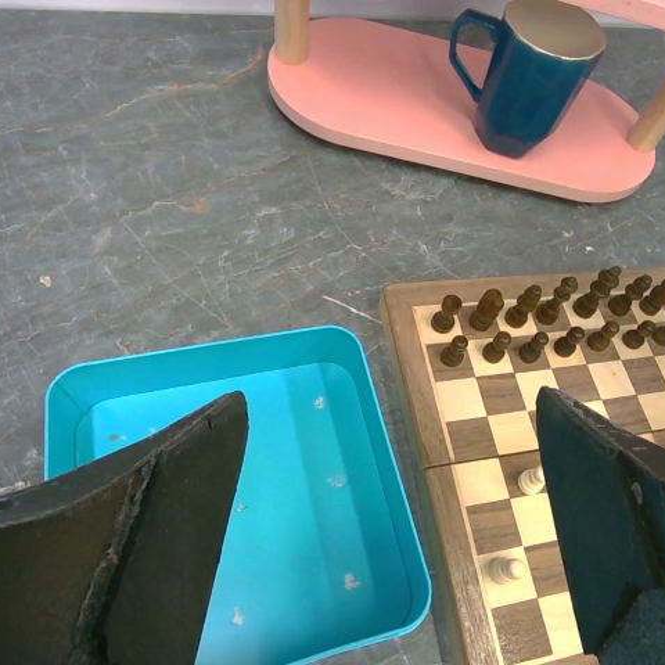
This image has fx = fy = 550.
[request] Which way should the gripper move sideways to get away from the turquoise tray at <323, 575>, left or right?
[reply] Right
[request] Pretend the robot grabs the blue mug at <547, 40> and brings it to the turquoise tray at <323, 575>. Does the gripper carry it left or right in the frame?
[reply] Left
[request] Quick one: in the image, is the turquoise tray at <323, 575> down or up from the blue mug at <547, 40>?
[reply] Down
